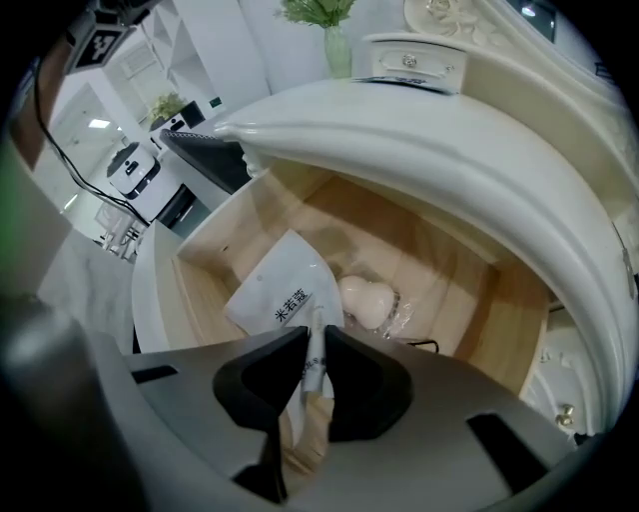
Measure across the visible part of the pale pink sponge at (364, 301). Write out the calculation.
Actual size ~ 3.9 cm
Edge pixels: (359, 322), (370, 281)
Apparent size = sqrt((370 - 359)**2 + (322 - 281)**2) = 42 px
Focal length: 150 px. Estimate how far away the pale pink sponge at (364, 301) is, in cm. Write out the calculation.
Depth = focal length * actual size / apparent size = 150 * 3.9 / 42 = 13.9 cm
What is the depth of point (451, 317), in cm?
12.1
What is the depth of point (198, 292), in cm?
13.1
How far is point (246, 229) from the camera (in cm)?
18.1
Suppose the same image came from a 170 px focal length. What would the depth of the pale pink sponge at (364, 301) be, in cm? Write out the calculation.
Depth = focal length * actual size / apparent size = 170 * 3.9 / 42 = 15.8 cm
